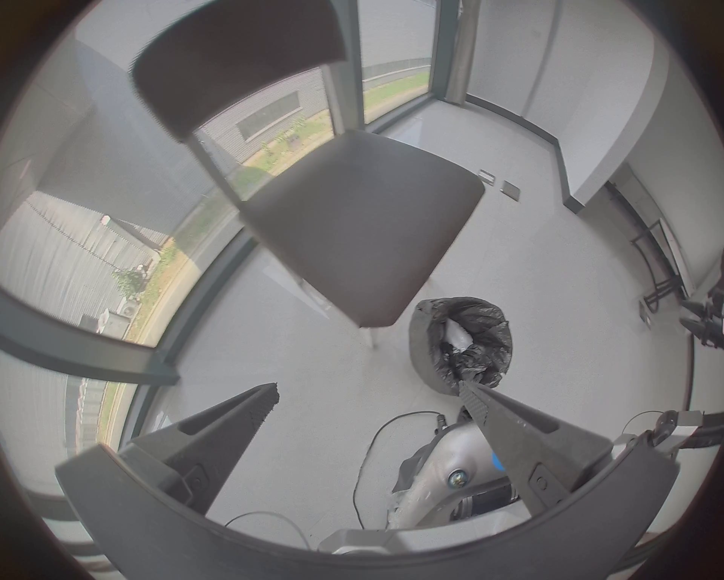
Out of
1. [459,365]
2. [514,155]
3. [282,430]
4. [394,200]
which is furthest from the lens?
[514,155]

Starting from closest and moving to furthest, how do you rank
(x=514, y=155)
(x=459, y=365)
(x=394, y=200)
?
1. (x=394, y=200)
2. (x=459, y=365)
3. (x=514, y=155)

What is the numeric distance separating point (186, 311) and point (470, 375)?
101.5cm

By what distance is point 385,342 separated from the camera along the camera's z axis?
2.143 ft

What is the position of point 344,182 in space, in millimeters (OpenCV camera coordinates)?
(-31, -193, 320)

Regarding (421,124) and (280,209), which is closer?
(280,209)

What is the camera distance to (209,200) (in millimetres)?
572

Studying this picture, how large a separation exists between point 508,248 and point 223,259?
1272 mm

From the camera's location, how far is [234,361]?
0.638 m

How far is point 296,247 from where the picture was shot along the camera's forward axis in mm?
285

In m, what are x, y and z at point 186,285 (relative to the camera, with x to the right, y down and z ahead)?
(-0.729, -0.023, 0.642)

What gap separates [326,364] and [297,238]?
478 mm

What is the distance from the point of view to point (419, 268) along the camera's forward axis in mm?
261

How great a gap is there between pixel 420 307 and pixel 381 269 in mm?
269

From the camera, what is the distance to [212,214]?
0.613 m

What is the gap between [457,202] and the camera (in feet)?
0.975

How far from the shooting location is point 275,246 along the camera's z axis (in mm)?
296

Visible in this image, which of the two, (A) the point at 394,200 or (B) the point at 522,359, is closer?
(A) the point at 394,200

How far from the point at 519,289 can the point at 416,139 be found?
1.127 meters

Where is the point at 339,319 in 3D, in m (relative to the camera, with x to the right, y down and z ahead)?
(-0.081, 0.104, 0.699)

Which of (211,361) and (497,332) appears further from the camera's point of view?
(211,361)

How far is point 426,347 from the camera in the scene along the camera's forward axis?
1.365ft

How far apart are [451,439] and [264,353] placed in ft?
2.098
